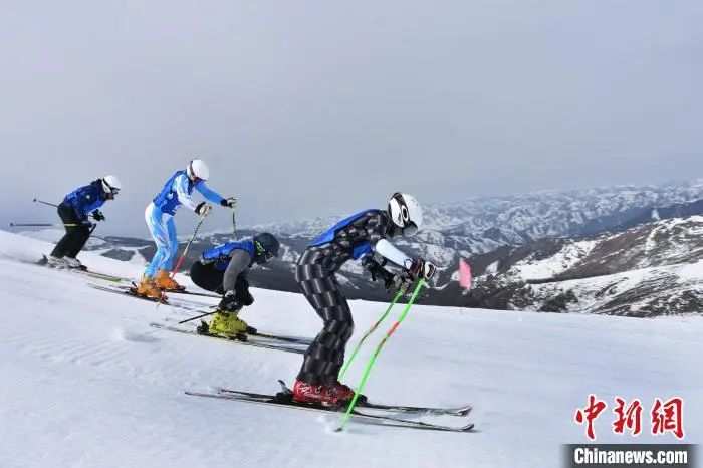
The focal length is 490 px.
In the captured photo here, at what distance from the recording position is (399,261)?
5391 mm

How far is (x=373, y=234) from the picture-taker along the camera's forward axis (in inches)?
223

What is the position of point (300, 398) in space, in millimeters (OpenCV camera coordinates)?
(-587, 1899, 5652)

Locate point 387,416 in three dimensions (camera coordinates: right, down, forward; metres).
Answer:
(0.40, 2.03, 5.45)

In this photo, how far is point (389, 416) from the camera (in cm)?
545

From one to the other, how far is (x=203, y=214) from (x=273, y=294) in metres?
6.53

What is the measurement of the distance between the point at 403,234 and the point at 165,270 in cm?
885

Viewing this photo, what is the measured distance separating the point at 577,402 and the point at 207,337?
238 inches

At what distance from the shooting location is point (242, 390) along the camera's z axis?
6.06 meters

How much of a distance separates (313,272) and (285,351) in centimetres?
314

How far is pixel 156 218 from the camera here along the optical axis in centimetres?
1235

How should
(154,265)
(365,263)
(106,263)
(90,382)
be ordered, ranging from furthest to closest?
(106,263)
(154,265)
(365,263)
(90,382)

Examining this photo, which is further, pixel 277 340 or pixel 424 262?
pixel 277 340

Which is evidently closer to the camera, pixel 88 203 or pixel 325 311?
pixel 325 311

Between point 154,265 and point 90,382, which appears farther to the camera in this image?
point 154,265

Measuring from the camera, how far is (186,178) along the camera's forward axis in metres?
11.6

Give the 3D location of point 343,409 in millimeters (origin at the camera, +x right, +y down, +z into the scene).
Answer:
(-86, 1993, 5559)

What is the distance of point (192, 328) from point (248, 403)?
4343 millimetres

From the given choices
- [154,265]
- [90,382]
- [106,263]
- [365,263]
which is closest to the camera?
[90,382]

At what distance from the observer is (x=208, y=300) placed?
13531mm

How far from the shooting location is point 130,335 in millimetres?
7656

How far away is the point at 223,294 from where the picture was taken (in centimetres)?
911

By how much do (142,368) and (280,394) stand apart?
1836 millimetres
